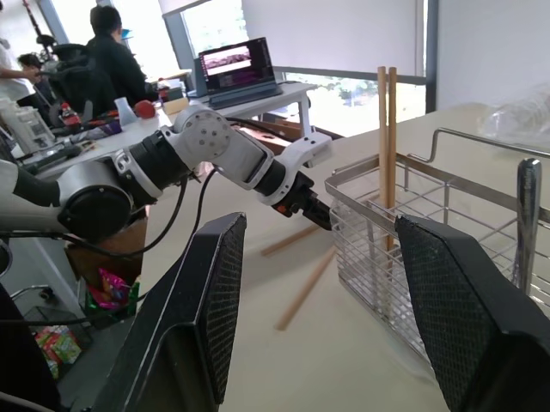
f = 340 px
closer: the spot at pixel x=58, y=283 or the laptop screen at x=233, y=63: the spot at pixel x=58, y=283
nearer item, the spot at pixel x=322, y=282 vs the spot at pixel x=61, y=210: the spot at pixel x=61, y=210
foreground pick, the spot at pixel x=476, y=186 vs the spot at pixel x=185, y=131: the spot at pixel x=476, y=186
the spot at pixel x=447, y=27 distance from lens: 934 mm
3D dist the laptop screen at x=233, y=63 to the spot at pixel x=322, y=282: 1283 mm
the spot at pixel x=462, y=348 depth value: 65 mm
